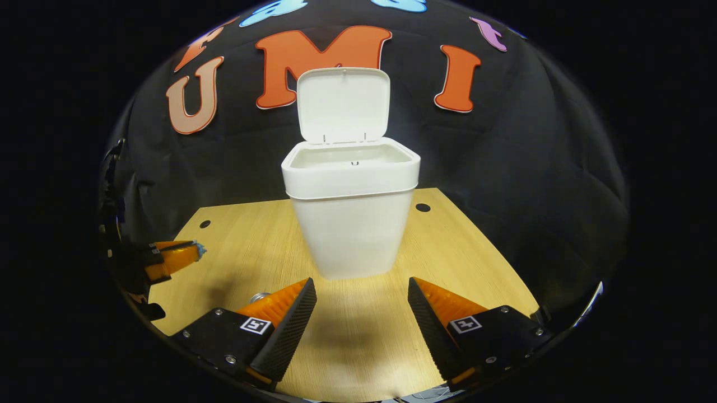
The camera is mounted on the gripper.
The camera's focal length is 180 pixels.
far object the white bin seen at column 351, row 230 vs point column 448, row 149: Point column 448, row 149.
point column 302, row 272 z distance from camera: 0.382 m.
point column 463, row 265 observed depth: 0.387 m.
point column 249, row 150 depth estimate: 0.454 m.
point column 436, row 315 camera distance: 0.082 m.
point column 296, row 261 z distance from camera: 0.412 m.
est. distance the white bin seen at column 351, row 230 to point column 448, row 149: 0.501 m.
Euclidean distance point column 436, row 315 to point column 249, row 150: 0.600 m.
